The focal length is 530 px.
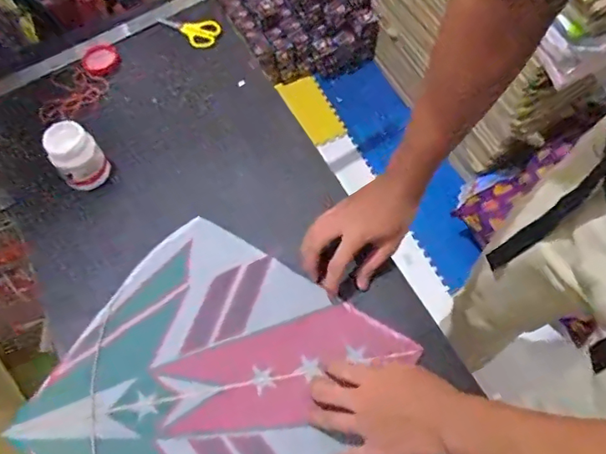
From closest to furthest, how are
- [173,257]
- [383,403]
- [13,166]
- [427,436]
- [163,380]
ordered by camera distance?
[427,436], [383,403], [163,380], [173,257], [13,166]

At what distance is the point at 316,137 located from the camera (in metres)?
1.76

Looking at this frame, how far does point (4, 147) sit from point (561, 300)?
0.88 meters

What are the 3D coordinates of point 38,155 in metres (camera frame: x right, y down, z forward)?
(-0.470, -0.127, 0.935)

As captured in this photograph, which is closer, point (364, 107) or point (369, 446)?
point (369, 446)

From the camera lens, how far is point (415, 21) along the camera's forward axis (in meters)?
1.53

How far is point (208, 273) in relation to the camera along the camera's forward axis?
0.64m

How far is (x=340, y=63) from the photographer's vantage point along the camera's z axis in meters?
1.64

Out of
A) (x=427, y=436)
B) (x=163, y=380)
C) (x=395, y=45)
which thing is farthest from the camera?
(x=395, y=45)

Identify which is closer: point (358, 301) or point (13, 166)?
point (358, 301)

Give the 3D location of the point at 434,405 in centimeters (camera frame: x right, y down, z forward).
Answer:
(11.8, 16.0, 47.3)

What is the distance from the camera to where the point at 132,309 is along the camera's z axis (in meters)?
0.62

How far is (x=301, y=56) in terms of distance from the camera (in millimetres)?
1638

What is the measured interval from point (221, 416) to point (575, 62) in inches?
34.49

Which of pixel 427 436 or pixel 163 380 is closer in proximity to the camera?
pixel 427 436

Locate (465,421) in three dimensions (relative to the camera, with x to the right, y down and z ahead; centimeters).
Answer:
(13.6, 16.3, 44.2)

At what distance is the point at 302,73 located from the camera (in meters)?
1.67

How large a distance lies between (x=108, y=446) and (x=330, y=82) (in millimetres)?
1310

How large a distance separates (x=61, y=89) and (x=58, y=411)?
1.682 ft

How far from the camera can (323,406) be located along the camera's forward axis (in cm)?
52.6

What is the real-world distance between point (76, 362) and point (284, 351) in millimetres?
241

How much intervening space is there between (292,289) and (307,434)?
16.3 centimetres

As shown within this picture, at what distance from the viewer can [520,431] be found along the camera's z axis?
1.312ft
